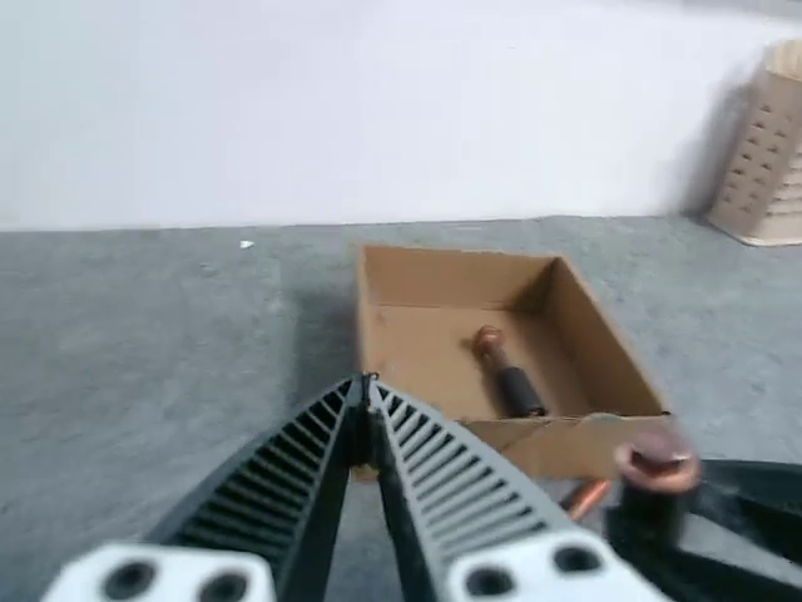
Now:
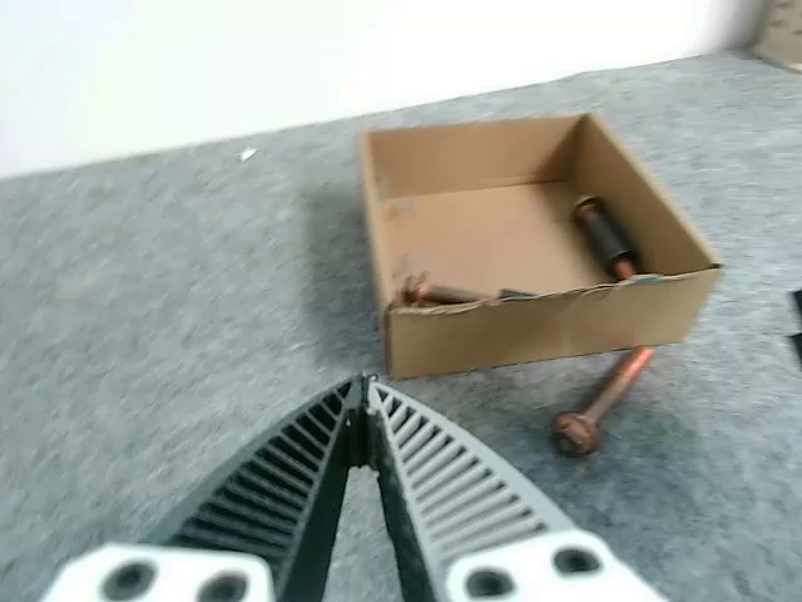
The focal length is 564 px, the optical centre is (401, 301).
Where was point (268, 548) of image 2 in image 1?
on the gripper
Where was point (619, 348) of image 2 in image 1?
[579, 477]
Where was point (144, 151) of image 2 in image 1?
[147, 227]
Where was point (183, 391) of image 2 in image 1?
[155, 470]
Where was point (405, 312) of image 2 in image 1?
hidden
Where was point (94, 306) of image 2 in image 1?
[77, 371]
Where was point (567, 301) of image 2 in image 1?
[533, 428]
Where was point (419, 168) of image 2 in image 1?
[407, 282]
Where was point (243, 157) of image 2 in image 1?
[241, 247]
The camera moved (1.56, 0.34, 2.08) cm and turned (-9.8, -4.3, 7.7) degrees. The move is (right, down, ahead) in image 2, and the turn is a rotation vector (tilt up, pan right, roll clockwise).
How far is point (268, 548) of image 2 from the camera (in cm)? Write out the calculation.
Same point in image 1: it moves with the camera, so can't triangulate
Estimated depth ≈ 8.1 cm
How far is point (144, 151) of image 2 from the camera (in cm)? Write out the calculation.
Same point in image 1: (147, 227)
Lens distortion: small
Corrected for the turn = (147, 227) rotated by (9.8, 4.3, -7.7) degrees = (175, 162)
Shift in x = 175 - 144 = 31 px
Pixels from centre = 175 - 401 = -226 px
Depth = (focal length × move right - pixels from centre × move ahead) / shift = (564 × 1.56 - (-226) × 2.08) / 31 = (879.84 - (-470.08)) / 31 = 1349.92 / 31 = 43.5 cm
